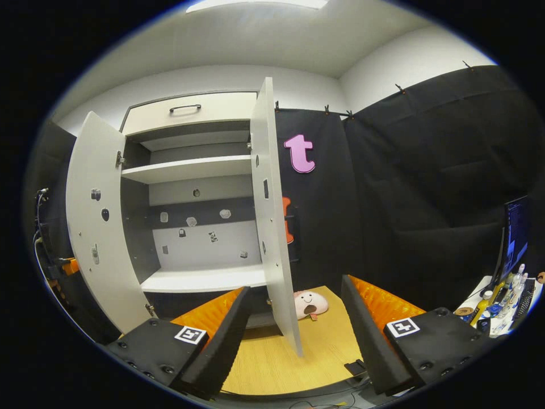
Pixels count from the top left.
> Is the spot at pixel (x=367, y=232) more in the foreground than the top drawer at (x=189, y=116)? Answer yes or no.
no
> Estimate the camera's range to the spot at pixel (x=432, y=266). Measure in inches.
That's 26in.
> Which one is closer to the lens, the spot at pixel (x=158, y=116) or the spot at pixel (x=417, y=212), in this image?
I'd say the spot at pixel (x=158, y=116).
> Determine whether the spot at pixel (x=431, y=145) is located at a distance greater than 14in from the camera. Answer yes or no.
yes
> Tell me the distance from the viewpoint to the spot at pixel (x=218, y=214). Measure in inches.
Its depth is about 33in.
> More than 60in between the camera and the spot at pixel (x=322, y=125)? Answer yes or no.
no
> Distance, the spot at pixel (x=218, y=214) to the top drawer at (x=189, y=116) (inches)?
Estimated: 20in.
> Distance, the spot at pixel (x=432, y=266) to the spot at pixel (x=431, y=145) (inches)?
31in
